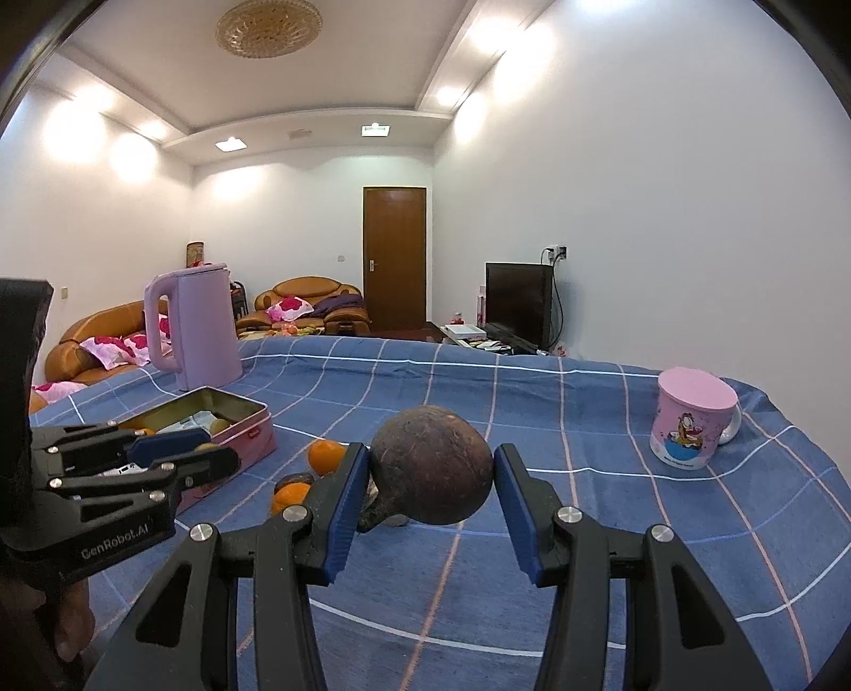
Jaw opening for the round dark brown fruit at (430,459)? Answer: ~4.3cm
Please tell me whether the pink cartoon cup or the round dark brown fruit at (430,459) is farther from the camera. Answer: the pink cartoon cup
